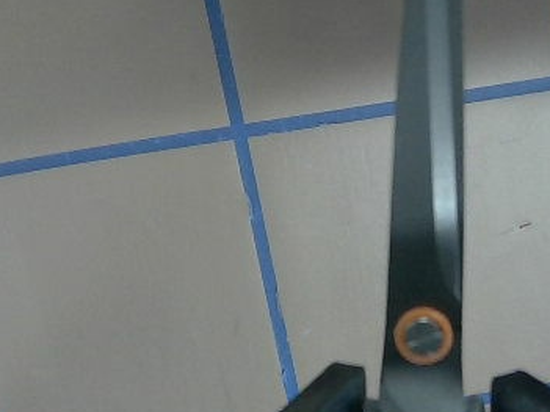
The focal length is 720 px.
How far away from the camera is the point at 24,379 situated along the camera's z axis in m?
0.574

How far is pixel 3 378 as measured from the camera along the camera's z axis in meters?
0.575

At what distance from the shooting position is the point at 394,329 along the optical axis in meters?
0.139

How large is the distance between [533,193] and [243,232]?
0.697ft

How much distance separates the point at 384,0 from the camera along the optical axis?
486mm

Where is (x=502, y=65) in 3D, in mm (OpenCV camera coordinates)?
(158, -98, 488)

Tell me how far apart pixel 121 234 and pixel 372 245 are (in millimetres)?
181

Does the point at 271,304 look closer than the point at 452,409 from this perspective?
No

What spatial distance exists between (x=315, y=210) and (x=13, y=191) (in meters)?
0.213

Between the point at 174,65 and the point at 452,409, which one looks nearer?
the point at 452,409

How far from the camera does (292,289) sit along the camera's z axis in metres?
0.540

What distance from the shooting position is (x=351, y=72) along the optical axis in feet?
1.637

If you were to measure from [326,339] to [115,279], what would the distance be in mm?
161

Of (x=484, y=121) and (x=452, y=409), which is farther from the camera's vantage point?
(x=484, y=121)

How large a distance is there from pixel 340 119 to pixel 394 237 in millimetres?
371

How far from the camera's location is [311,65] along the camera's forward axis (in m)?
0.500

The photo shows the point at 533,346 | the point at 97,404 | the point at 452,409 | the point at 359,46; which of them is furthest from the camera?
the point at 97,404

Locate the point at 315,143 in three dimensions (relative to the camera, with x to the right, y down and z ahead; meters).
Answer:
(0.029, -0.044, 0.513)

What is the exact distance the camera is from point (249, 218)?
1.739ft

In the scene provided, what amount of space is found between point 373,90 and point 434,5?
366 mm

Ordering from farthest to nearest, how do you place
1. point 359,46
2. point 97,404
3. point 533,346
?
point 97,404
point 533,346
point 359,46

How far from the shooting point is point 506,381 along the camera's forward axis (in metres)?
0.132

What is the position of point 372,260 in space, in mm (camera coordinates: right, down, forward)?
(71, 40, 530)
